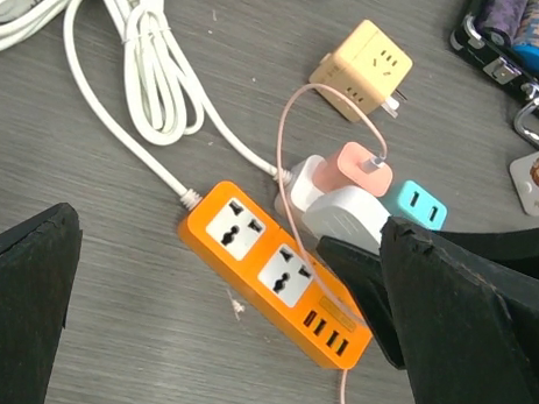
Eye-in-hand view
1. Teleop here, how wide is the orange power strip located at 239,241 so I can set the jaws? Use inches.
1.9 inches
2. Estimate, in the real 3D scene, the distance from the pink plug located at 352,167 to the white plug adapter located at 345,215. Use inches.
4.0 inches
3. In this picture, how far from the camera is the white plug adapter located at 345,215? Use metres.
0.260 metres
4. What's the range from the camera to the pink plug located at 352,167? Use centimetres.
35.5 centimetres
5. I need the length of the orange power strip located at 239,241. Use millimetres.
160 millimetres
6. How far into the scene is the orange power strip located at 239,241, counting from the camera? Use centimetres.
35.6 centimetres
